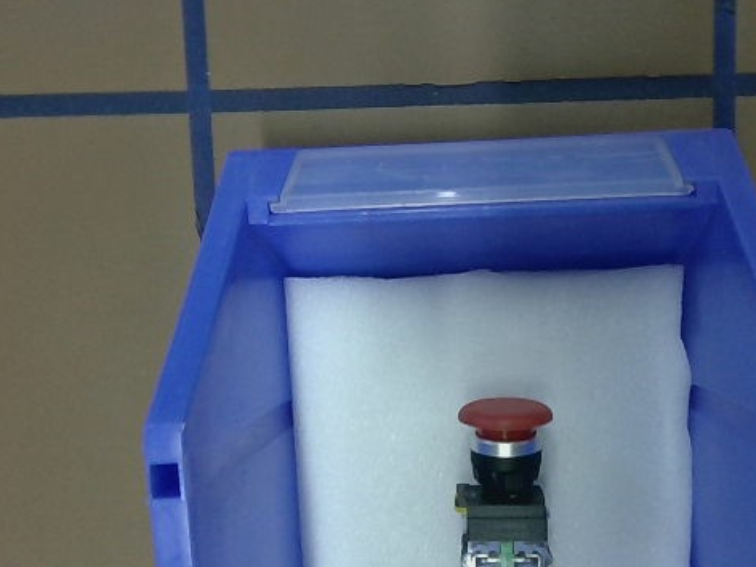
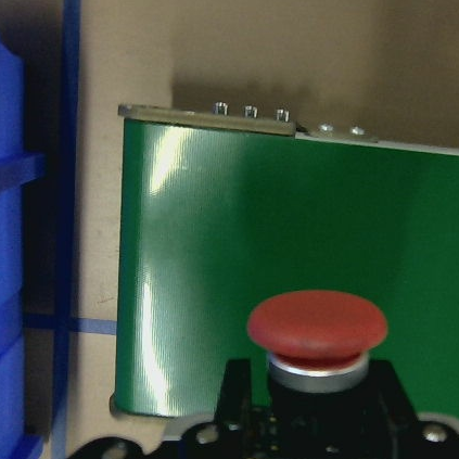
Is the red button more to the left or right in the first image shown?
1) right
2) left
1)
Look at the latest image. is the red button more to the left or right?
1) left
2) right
2)
